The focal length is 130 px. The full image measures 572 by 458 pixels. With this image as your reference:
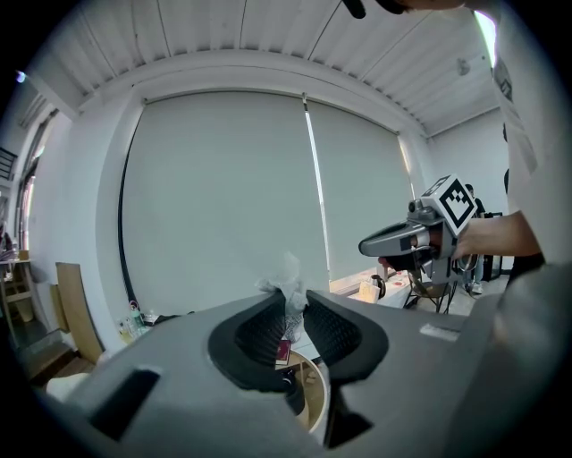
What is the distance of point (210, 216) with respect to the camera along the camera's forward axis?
89.0 centimetres

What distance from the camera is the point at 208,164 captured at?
0.894 meters

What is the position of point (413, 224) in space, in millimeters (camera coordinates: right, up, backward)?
(201, 5, -172)

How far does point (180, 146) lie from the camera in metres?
0.832

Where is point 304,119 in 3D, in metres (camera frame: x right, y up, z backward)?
(0.155, 1.076, -1.132)

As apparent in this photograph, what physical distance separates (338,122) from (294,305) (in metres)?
1.796

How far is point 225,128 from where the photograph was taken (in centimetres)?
93.2

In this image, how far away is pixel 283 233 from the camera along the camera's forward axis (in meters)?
1.022

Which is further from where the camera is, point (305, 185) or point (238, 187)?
point (305, 185)

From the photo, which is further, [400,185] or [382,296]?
[400,185]

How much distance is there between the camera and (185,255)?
2.719ft

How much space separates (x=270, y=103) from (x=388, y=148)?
166.1 cm

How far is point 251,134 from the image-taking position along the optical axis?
98.7 cm

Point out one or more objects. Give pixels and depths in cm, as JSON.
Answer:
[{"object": "tea bag", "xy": [289, 284], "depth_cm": 10.1}]

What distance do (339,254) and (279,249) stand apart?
54.8 cm

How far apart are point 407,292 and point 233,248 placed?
189.2cm

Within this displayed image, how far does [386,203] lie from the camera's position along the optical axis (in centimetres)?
139.0
